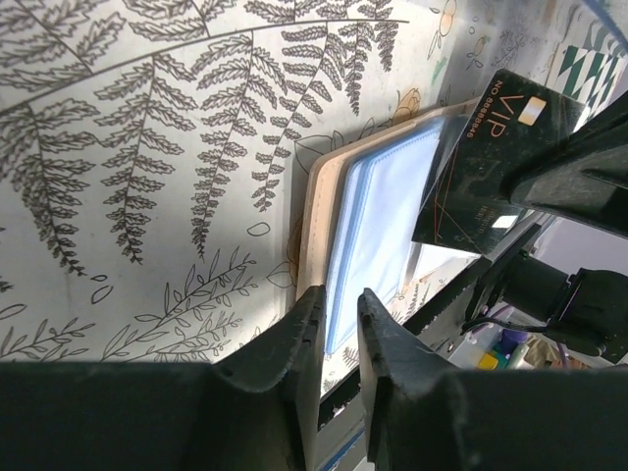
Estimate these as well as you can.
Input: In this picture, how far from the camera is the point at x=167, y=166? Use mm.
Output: 95 mm
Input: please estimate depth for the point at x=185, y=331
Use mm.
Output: 123 mm
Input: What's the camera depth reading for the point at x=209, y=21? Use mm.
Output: 87 mm
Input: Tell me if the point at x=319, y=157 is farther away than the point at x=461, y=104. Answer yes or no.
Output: no
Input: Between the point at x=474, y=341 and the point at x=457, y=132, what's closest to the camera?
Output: the point at x=457, y=132
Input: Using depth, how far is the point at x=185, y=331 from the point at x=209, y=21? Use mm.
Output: 81 mm
